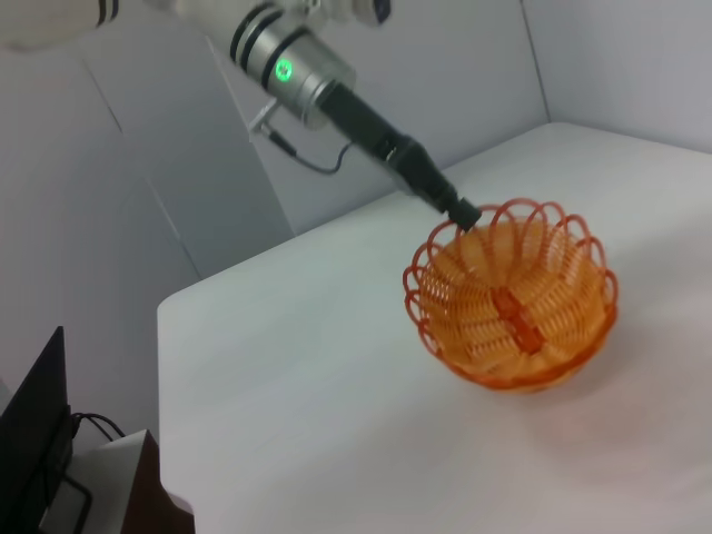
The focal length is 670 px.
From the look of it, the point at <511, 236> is 50.8 cm from the camera.
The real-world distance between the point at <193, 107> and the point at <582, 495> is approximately 95.6 cm.
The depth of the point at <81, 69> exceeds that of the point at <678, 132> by 35.5 cm.
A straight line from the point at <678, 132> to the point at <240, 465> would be 56.0 cm long.
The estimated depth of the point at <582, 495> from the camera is 37.7 cm.
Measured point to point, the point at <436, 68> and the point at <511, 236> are 43.9 cm apart.
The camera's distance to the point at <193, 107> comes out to 114.3 cm.
